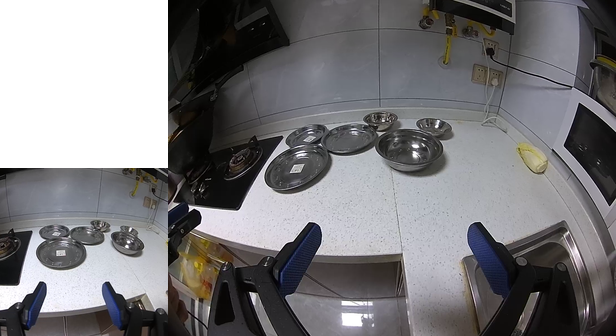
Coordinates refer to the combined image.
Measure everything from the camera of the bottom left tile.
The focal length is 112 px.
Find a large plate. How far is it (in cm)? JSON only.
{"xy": [61, 252], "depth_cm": 48.5}
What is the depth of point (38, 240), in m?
0.558
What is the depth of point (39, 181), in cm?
53.1
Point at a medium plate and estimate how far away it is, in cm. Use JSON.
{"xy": [87, 235], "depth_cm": 62.7}
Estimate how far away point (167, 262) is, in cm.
47.9
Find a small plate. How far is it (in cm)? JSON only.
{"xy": [54, 231], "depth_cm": 63.9}
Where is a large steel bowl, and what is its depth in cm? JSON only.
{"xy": [127, 243], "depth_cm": 57.2}
